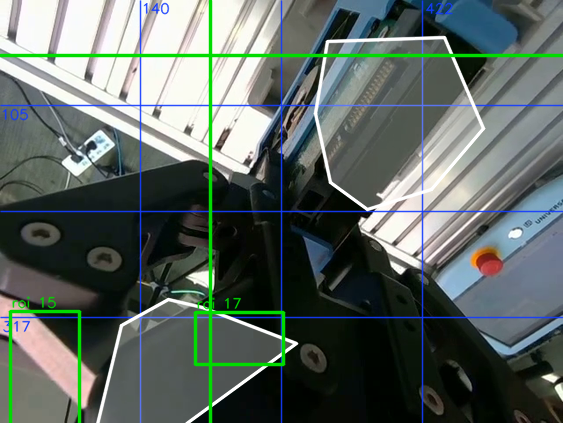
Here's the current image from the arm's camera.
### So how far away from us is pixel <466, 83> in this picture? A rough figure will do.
4 inches

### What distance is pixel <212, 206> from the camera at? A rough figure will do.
4 inches

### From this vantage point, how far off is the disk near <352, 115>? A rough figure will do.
4 inches

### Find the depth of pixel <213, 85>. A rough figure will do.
15 inches

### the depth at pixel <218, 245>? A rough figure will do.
4 inches

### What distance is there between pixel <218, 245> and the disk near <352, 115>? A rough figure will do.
2 inches

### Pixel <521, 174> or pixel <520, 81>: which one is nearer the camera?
pixel <520, 81>

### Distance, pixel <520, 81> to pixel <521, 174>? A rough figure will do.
5 inches

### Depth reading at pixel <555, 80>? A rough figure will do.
15 inches

